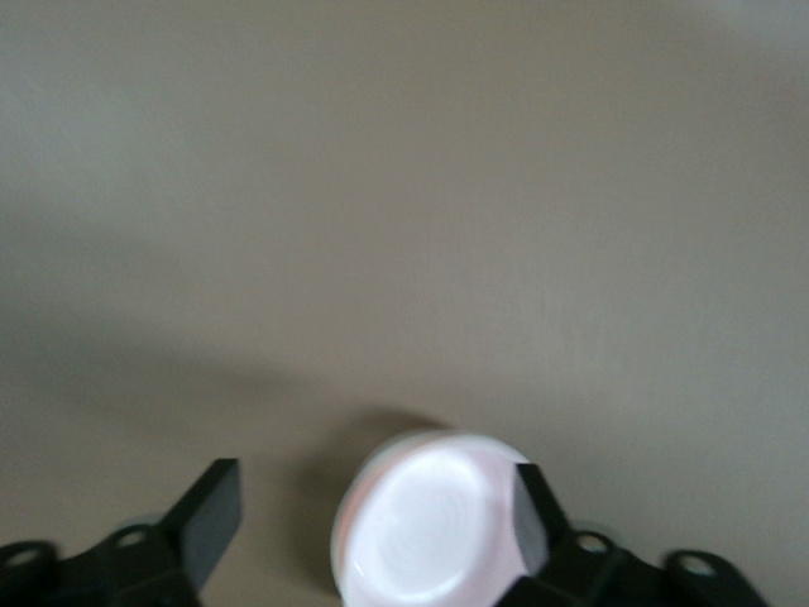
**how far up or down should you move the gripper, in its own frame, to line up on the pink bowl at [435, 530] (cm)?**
It's 6.6 cm down.

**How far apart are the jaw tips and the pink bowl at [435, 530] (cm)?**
Around 11.7 cm, I'd say.

